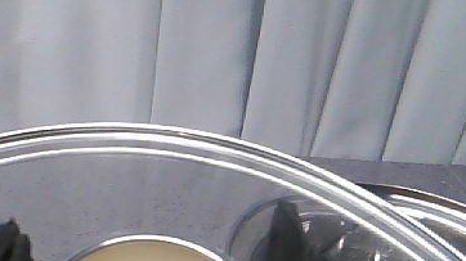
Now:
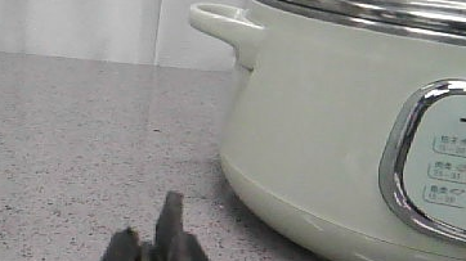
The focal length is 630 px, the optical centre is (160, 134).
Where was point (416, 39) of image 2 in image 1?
out of view
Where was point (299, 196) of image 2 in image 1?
out of view
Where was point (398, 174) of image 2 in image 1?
out of view
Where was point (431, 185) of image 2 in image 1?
out of view
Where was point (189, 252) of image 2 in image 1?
on the gripper
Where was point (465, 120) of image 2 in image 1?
out of view
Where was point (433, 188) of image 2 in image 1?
out of view
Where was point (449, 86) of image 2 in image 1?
out of view
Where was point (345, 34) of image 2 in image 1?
out of view
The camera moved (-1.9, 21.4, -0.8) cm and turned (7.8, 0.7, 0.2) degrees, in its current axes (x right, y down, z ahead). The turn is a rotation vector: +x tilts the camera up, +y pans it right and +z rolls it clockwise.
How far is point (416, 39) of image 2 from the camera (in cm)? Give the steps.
Match in image 1: out of view, so can't triangulate
Depth ≈ 27.6 cm
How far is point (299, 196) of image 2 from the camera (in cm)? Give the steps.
Match in image 1: out of view, so can't triangulate
Depth ≈ 32.4 cm
